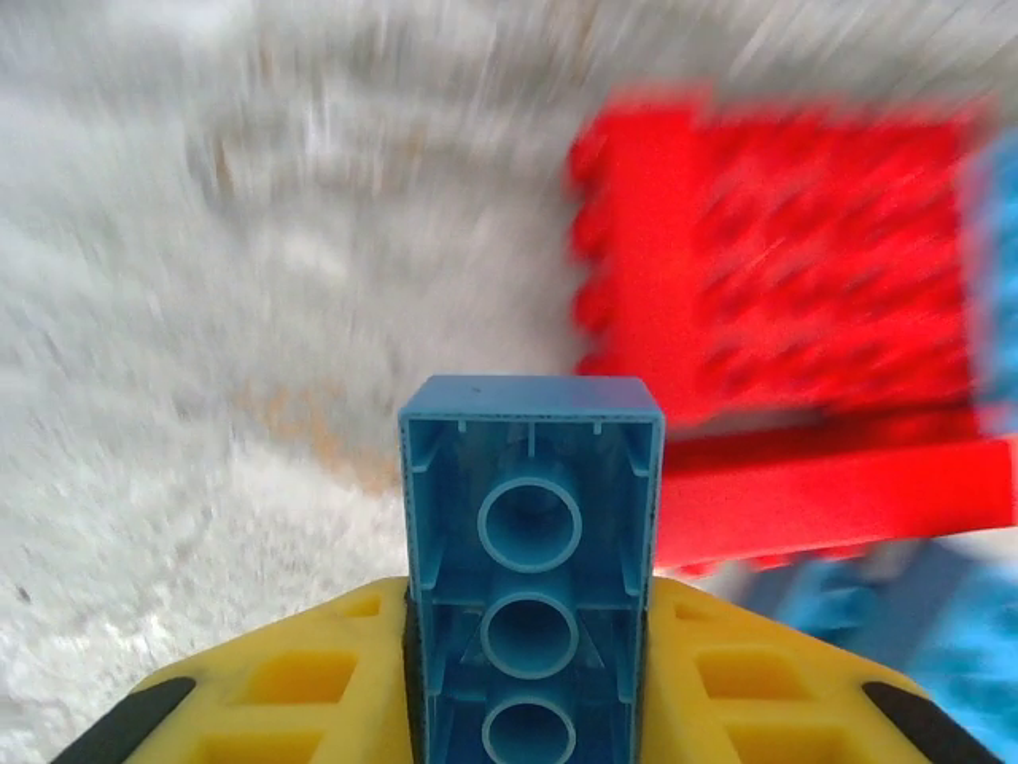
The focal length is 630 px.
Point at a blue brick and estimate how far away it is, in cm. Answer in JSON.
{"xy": [532, 473], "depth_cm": 7.9}
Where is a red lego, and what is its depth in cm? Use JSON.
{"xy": [772, 250], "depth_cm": 13.1}
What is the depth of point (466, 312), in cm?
15.2
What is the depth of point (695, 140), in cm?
11.9
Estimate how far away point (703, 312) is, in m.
0.123
